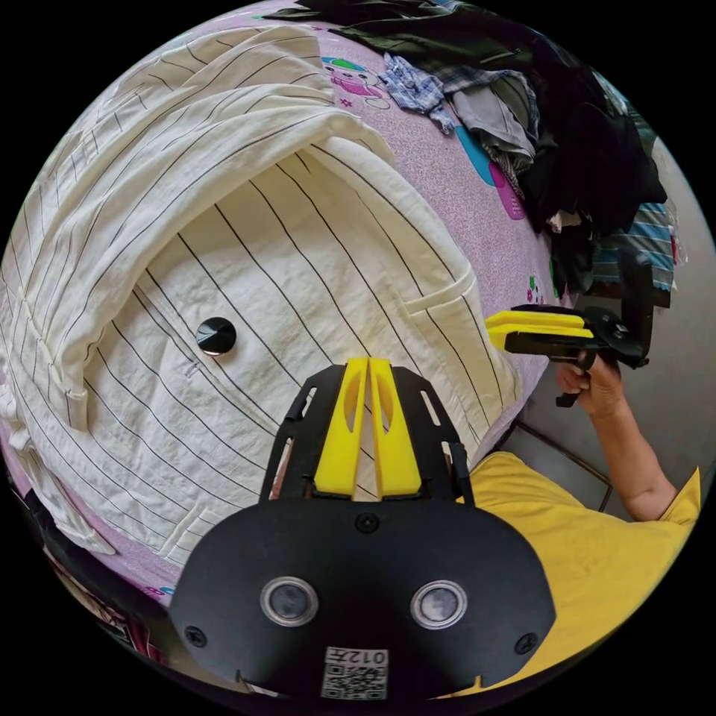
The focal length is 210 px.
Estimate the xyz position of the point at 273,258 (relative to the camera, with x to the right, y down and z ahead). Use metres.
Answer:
(-0.057, -0.068, 0.119)

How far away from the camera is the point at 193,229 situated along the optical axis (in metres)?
0.088

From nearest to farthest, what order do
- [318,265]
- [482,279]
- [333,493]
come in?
[333,493], [318,265], [482,279]

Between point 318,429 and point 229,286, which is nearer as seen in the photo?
point 318,429

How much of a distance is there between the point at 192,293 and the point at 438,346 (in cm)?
19.3

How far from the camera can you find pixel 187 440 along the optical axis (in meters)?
0.116

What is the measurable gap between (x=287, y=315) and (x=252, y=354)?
0.109ft

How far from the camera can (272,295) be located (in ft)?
0.399

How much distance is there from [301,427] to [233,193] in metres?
0.148

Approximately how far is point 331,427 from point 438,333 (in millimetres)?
130

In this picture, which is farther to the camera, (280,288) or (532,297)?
(532,297)

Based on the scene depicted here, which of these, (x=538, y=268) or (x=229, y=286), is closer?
(x=229, y=286)

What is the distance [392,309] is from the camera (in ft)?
0.525

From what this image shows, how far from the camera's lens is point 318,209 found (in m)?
0.122

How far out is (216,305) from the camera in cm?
10.6

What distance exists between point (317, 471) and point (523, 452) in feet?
9.885

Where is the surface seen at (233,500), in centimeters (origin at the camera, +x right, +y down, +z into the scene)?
(-11.2, 11.9, 13.8)

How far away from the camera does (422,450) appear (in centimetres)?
7.2

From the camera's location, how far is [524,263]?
0.291 meters

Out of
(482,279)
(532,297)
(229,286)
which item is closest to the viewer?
(229,286)

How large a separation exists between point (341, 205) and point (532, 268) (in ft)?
1.345

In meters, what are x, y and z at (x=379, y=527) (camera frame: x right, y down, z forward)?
(0.005, 0.043, 0.045)

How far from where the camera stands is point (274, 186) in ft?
0.339
